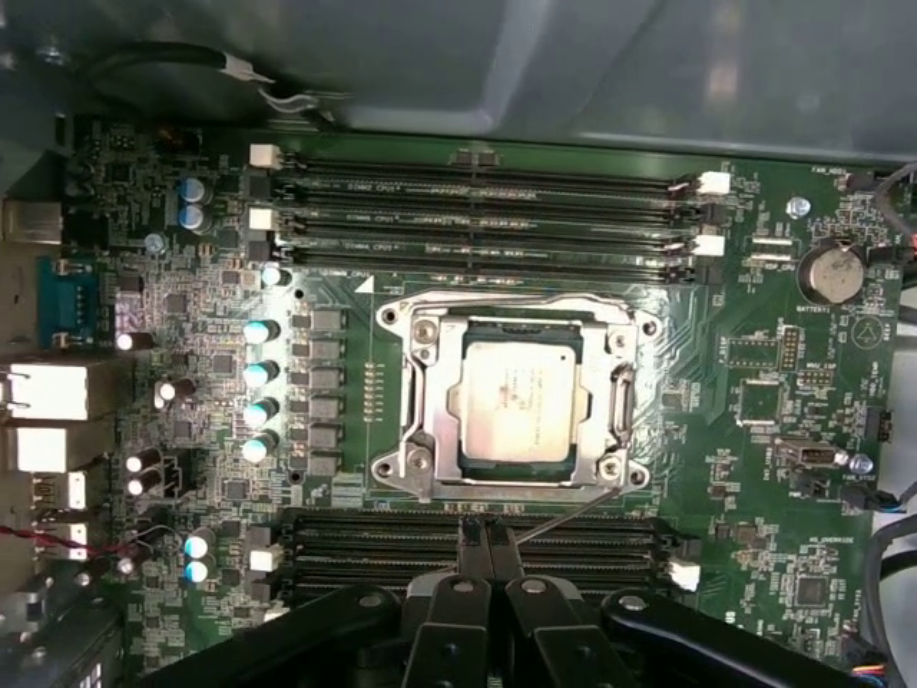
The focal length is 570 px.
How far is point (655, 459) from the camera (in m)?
0.215
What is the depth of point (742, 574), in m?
0.221
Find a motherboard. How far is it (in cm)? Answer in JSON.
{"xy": [380, 336], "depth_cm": 20.6}
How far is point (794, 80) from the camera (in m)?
0.143
